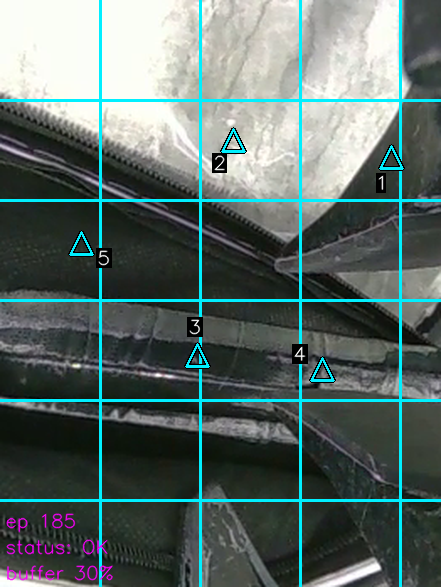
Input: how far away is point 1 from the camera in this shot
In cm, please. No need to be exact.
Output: About 8 cm.
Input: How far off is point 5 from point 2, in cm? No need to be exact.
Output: About 5 cm.
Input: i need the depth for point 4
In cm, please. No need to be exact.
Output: About 17 cm.
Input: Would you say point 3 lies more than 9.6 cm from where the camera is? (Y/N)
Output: Y.
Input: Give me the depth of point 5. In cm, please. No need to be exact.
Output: About 18 cm.
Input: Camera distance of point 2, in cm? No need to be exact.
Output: About 18 cm.
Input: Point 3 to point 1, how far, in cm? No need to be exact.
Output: About 9 cm.
